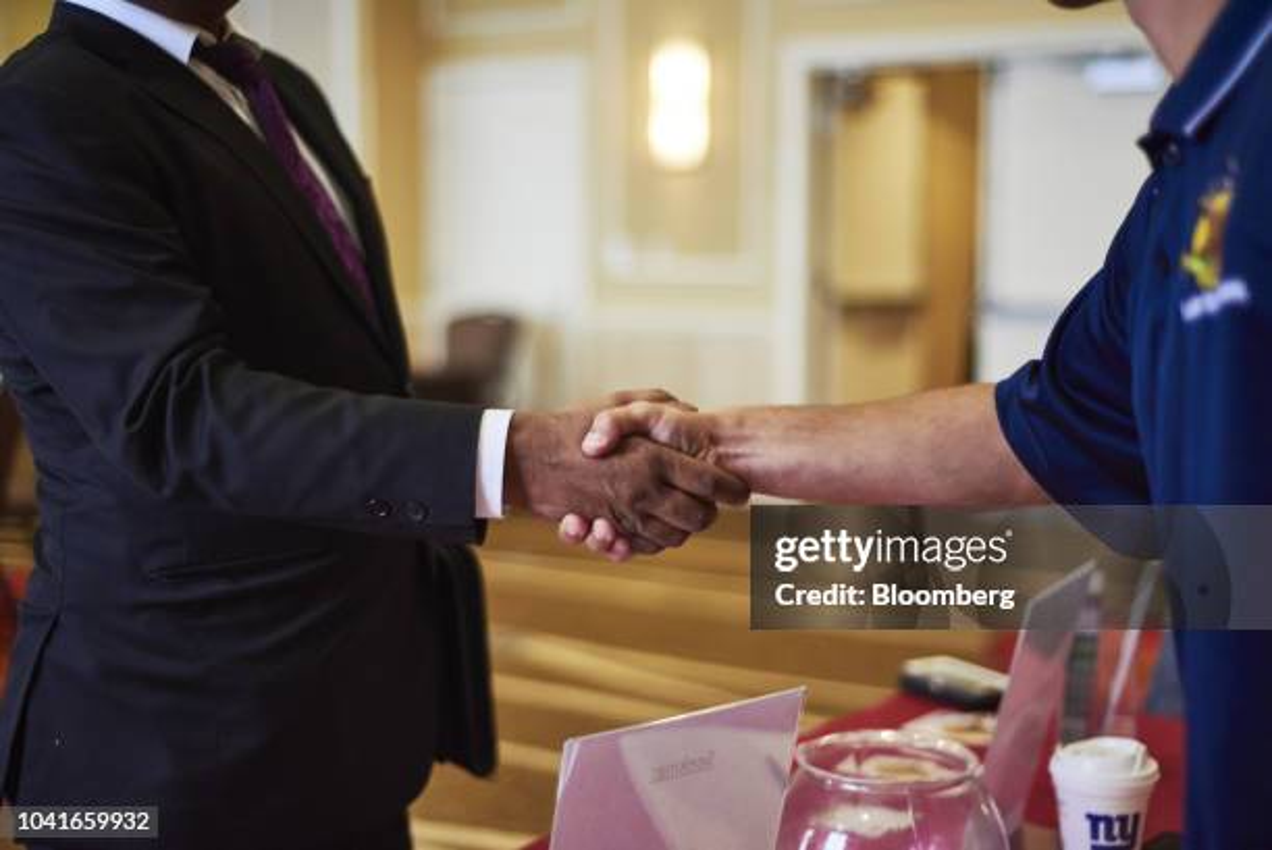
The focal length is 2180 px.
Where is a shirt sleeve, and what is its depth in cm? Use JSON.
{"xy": [1079, 404], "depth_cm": 149.2}
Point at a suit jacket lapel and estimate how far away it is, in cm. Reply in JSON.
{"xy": [354, 196], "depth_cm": 177.8}
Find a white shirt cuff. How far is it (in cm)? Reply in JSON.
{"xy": [491, 464], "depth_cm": 151.2}
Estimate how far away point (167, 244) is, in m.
1.488
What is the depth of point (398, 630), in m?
1.668
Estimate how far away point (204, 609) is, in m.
1.541
